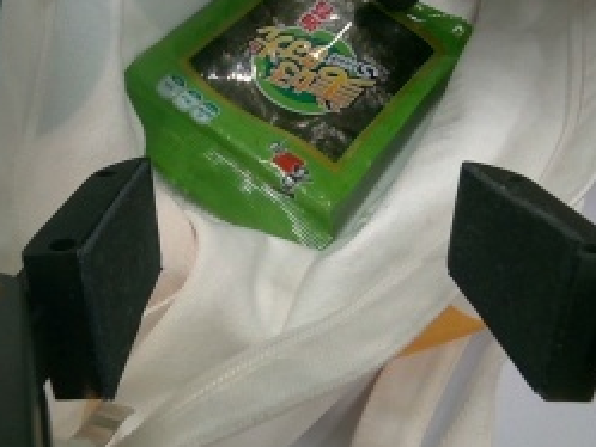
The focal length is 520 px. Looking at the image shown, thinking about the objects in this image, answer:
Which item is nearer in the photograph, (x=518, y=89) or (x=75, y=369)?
(x=75, y=369)

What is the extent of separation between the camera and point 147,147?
0.717 feet

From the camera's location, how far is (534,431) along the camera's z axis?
20.8cm

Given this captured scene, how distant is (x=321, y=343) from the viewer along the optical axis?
12.9 centimetres

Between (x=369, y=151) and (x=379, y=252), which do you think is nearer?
(x=379, y=252)

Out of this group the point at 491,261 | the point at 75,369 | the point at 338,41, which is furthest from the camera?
the point at 338,41

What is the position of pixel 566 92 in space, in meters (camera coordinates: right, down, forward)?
(0.109, -0.054, 0.216)

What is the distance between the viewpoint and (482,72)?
0.230 m

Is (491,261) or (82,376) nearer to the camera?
(82,376)

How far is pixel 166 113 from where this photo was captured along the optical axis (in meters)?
0.213

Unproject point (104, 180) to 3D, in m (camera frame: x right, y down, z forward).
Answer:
(-0.035, -0.008, 0.093)

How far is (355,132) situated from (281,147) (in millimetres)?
34

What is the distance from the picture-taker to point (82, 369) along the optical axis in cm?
7.6

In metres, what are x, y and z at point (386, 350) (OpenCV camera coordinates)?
(0.022, 0.032, 0.132)

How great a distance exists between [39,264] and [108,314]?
0.55 inches

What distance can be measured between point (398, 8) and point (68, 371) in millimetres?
225

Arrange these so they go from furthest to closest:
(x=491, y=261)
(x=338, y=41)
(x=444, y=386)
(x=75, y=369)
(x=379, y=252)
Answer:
(x=338, y=41), (x=444, y=386), (x=379, y=252), (x=491, y=261), (x=75, y=369)

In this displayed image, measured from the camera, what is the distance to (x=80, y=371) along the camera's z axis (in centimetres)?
7.6

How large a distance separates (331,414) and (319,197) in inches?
3.22

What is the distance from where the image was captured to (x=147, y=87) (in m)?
0.214

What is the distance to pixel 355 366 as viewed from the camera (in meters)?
0.127

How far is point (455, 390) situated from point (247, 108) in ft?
0.466

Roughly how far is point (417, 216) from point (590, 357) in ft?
0.315
